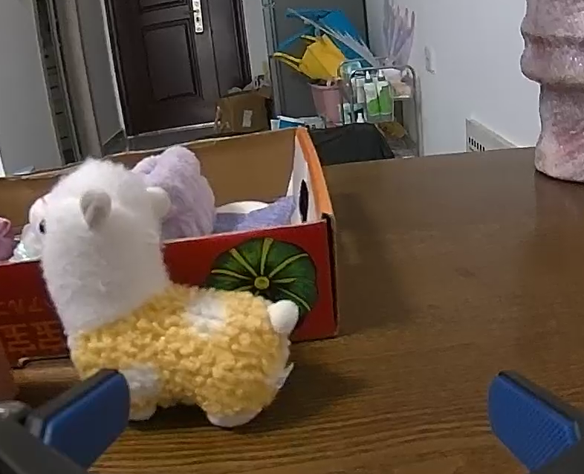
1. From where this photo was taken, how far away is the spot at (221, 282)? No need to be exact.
28 cm
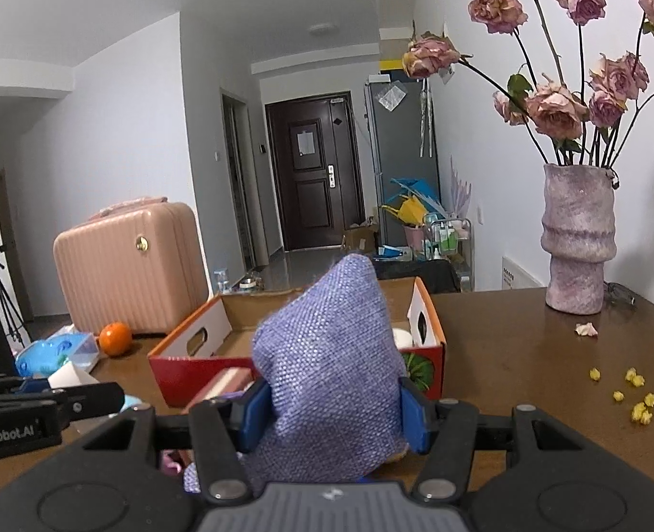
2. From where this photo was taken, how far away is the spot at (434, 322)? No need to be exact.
38 cm
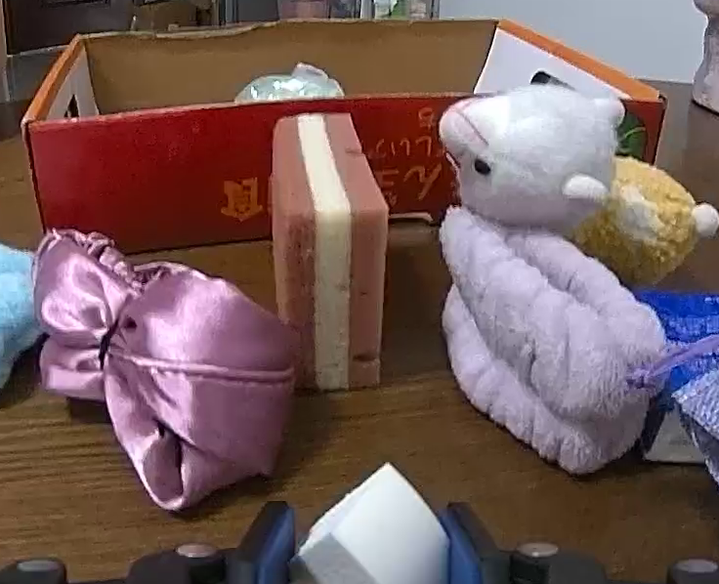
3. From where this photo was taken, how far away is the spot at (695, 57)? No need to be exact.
102 cm
